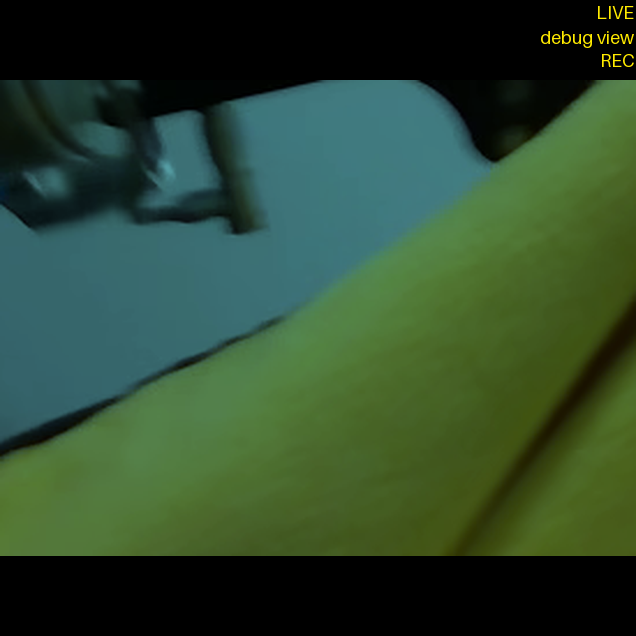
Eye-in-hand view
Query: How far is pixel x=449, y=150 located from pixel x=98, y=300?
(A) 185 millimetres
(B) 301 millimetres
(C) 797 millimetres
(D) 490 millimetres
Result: A
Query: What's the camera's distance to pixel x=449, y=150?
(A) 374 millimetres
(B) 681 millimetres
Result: B
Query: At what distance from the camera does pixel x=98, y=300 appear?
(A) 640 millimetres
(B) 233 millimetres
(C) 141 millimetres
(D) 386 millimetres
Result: A
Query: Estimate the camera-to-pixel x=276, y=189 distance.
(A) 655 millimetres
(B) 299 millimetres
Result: A
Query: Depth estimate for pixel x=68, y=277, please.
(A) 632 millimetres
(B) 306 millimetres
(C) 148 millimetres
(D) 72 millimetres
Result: A
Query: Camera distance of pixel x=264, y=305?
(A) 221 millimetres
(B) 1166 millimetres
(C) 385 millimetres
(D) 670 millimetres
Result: D
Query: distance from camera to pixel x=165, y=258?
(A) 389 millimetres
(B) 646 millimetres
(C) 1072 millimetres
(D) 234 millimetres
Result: B
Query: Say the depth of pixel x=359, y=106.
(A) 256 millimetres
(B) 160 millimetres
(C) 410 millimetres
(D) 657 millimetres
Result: D
